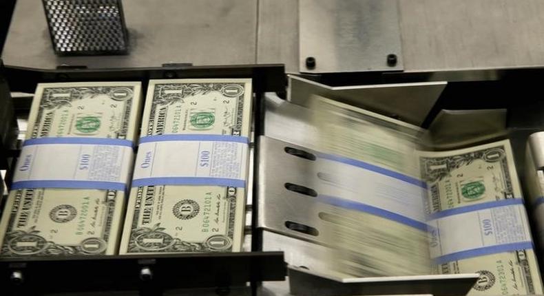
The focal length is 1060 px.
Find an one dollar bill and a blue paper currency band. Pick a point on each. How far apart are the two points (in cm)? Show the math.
One dollar bill: pixel (191, 202), depth ≈ 62.8 cm
Blue paper currency band: pixel (189, 181), depth ≈ 63.5 cm
Offset across the image ≈ 1.2 cm
Depth offset = 63.5 − 62.8 = 0.7 cm
Distance = √(offset across the image² + depth offset²) = √(1.2² + 0.7²) = 1.4 cm
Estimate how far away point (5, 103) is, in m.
0.663
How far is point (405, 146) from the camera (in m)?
0.702
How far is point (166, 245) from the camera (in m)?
0.614
